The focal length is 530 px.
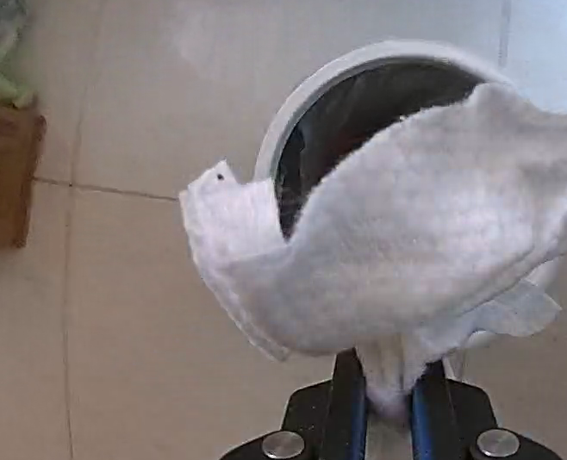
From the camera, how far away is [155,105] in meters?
0.717

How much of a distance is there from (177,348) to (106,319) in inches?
4.87

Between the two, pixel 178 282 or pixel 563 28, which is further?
pixel 178 282

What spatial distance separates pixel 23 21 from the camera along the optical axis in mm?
749

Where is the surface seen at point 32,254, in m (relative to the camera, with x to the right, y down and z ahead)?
(-0.411, 0.044, 0.784)

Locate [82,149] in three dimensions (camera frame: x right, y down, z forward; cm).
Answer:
(-30.9, -11.6, 74.9)

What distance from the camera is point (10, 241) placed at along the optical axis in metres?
0.755

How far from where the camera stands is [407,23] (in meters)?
0.634

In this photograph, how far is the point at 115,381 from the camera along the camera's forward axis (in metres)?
0.767

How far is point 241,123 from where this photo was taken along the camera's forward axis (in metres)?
0.691

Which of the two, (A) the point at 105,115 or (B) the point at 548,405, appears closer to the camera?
(B) the point at 548,405

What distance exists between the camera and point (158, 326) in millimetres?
741

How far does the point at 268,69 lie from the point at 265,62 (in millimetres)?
10

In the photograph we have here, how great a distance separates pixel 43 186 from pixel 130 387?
1.099ft

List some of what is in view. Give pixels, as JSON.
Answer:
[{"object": "crumpled white paper towel", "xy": [432, 213]}, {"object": "round white-rimmed trash bin", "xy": [328, 75]}]

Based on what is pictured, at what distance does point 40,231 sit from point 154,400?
12.40 inches

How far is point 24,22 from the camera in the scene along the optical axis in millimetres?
749
